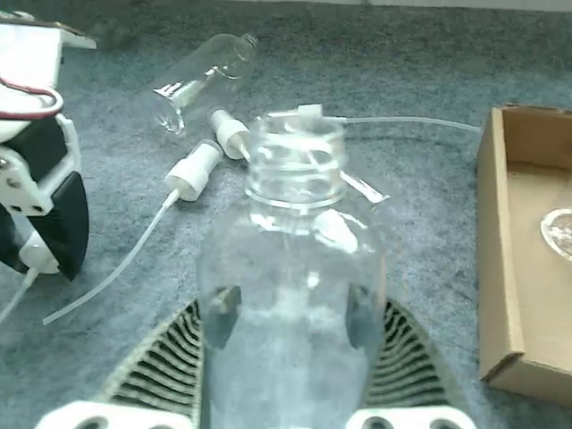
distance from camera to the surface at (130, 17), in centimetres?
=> Approx. 42.0 cm.
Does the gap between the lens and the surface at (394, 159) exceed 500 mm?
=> No.
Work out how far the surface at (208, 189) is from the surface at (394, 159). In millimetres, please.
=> Approx. 130 mm.
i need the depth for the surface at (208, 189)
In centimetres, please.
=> Approx. 27.3 cm.
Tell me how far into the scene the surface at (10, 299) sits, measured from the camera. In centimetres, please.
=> Approx. 22.8 cm.
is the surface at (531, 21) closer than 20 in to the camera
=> Yes.
